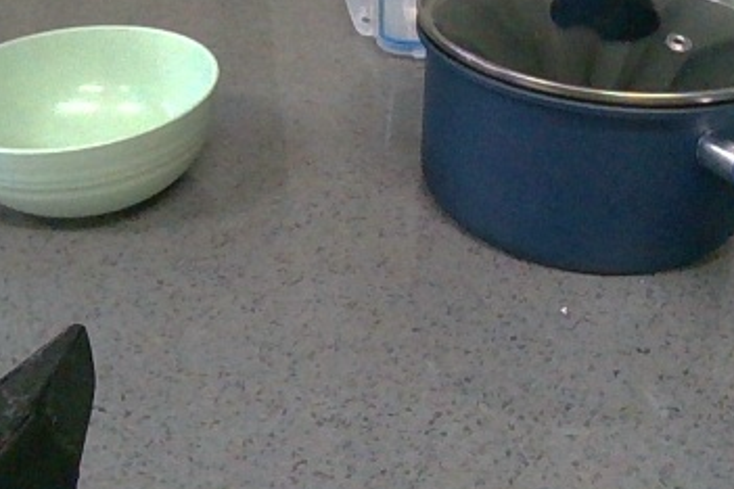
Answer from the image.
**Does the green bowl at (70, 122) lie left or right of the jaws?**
Looks like left.

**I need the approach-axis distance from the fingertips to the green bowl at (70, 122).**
Something like 12.2 inches.

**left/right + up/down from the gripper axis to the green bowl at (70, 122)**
It's 6.1 inches to the left and 5.1 inches down in the gripper's frame.

